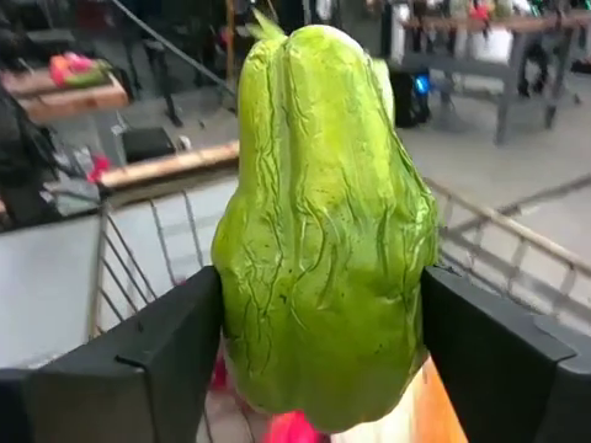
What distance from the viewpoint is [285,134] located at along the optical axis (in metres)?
0.10

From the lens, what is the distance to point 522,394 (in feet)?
0.22

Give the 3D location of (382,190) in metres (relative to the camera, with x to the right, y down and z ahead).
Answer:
(0.020, -0.007, 0.094)

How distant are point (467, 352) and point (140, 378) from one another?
63 mm

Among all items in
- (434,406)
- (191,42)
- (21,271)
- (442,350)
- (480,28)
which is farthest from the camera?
(191,42)

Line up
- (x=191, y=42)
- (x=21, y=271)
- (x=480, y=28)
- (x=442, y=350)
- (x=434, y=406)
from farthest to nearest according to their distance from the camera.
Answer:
(x=191, y=42), (x=480, y=28), (x=21, y=271), (x=434, y=406), (x=442, y=350)

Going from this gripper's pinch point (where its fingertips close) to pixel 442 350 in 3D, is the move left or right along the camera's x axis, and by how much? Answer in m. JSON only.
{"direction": "right", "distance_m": 0.024}

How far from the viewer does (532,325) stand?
0.229 feet

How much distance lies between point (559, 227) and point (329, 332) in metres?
2.31

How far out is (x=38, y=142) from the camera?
484 mm

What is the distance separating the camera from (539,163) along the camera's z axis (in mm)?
2686

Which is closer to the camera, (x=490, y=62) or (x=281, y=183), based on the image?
(x=281, y=183)

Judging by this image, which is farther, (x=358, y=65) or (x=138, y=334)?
(x=358, y=65)

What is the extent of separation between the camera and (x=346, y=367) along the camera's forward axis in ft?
0.30

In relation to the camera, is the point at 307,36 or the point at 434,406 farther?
the point at 434,406

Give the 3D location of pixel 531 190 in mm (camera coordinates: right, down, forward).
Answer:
(1393, -186, 2360)

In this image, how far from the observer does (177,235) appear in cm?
48.6

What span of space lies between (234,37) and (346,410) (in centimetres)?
450.3

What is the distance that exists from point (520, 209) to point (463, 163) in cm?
72.0

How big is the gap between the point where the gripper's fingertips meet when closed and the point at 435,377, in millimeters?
130

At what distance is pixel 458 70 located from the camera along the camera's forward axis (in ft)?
10.85

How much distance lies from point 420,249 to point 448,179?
2701mm

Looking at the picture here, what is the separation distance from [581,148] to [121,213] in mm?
3297

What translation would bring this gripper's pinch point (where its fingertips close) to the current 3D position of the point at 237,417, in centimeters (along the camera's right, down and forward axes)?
(-4.9, 11.4, 15.9)

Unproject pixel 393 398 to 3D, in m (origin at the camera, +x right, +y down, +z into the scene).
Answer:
(0.024, 0.044, 0.100)

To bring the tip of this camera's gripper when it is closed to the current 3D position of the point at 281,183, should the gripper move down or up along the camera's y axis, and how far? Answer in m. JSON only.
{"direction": "up", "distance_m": 0.027}

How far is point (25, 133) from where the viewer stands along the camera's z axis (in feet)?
1.52
